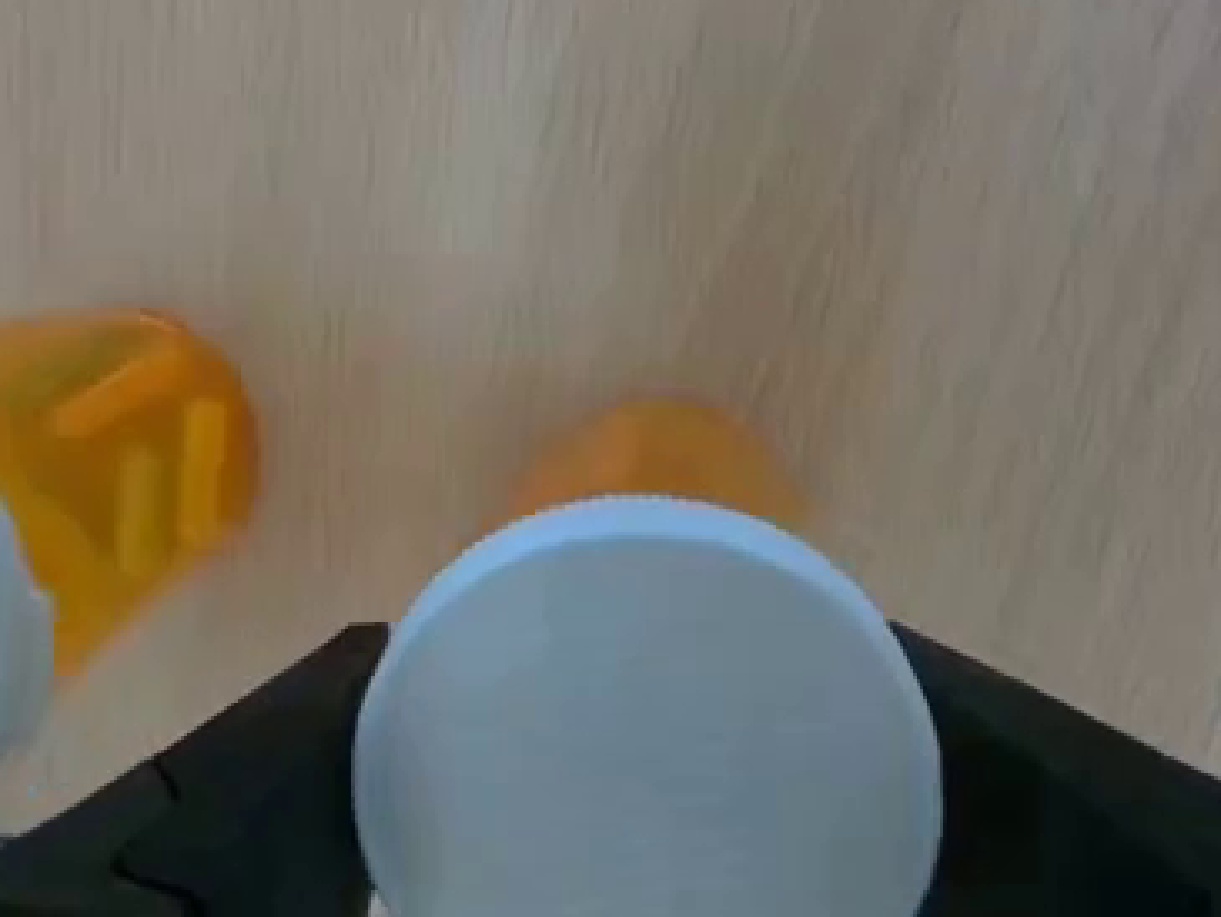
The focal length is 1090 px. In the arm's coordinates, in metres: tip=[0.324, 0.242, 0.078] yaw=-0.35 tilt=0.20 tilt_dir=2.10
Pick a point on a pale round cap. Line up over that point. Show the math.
Pale round cap: at (647, 747)
Going straight down, the gripper lands at: (618, 675)
Offset right in the picture ≈ 0.003 m
Offset up in the picture ≈ 0.005 m (measured parallel to the ground, though from here the point appears below the landing spot)
Picture right, in the arm's axes = (cos(yaw), sin(yaw)) = (cos(-0.35), sin(-0.35)) = (0.939, -0.343)
Picture up, in the arm's axes = (-sin(yaw), cos(yaw)) = (0.343, 0.939)
Move = offset right · picture right + offset up · picture up = 0.003 · (0.939, -0.343) + 0.005 · (0.343, 0.939) = (0.005, 0.004) m
New position = tip + move = (0.324, 0.242) + (0.005, 0.004) = (0.329, 0.246) m
Distance to move = √(0.005² + 0.004²) = 0.006 m
Lined up before the move (within 0.02 m)? 0.006 < 0.02, so yes
